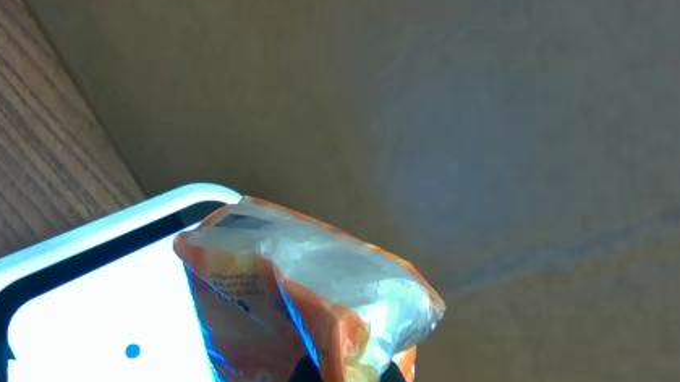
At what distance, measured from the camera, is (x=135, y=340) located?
0.156 m

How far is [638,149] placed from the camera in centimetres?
16.1

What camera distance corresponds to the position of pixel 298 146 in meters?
0.226

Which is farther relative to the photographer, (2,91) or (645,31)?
(2,91)

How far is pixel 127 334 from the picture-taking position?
15.5 cm

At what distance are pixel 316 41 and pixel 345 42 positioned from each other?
0.013 metres

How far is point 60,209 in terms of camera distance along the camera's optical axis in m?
0.236

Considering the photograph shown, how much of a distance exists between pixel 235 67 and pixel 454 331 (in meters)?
0.146

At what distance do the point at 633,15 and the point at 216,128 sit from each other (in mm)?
174

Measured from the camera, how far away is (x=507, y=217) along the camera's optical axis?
190 millimetres

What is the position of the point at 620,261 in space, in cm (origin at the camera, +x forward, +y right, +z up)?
(17.5, 9.6, -2.4)

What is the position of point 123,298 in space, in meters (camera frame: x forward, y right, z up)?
(0.158, -0.064, -0.032)

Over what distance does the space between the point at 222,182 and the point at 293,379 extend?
18.1 cm

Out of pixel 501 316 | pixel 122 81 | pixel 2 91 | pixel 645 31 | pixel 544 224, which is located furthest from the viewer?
pixel 122 81

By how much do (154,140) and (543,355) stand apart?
0.670 feet

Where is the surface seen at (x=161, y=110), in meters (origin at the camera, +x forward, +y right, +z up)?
(0.258, -0.086, 0.039)

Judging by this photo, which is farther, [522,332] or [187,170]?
[187,170]

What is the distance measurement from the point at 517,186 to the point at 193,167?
0.507 feet

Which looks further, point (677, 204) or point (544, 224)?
point (544, 224)

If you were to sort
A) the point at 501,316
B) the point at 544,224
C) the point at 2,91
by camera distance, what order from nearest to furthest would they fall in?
the point at 544,224 < the point at 501,316 < the point at 2,91

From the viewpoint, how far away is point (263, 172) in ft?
0.788

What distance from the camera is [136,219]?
16.5 cm

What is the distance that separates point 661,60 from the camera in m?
0.150
